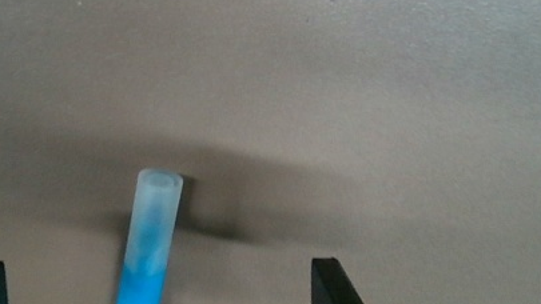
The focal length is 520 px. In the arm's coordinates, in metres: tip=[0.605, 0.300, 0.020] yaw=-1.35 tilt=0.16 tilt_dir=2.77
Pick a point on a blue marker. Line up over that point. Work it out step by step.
Blue marker: pixel (139, 286)
Going straight down, the gripper lands at: (166, 242)
Gap right in the picture ≈ -0.010 m
Gap up in the picture ≈ -0.016 m
Picture right, in the arm's axes = (cos(yaw), sin(yaw)) = (cos(-1.35), sin(-1.35)) = (0.219, -0.976)
Picture up, in the arm's axes = (-sin(yaw), cos(yaw)) = (0.976, 0.219)
Move = gap right · picture right + gap up · picture up = -0.010 · (0.219, -0.976) + (-0.016) · (0.976, 0.219) = (-0.018, 0.006) m
Goal = tip + move = (0.605, 0.300) + (-0.018, 0.006) = (0.587, 0.306) m
Distance to move = √((-0.018)² + 0.006²) = 0.019 m
Lined up to begin with (within 0.02 m)? 0.019 < 0.02, so yes
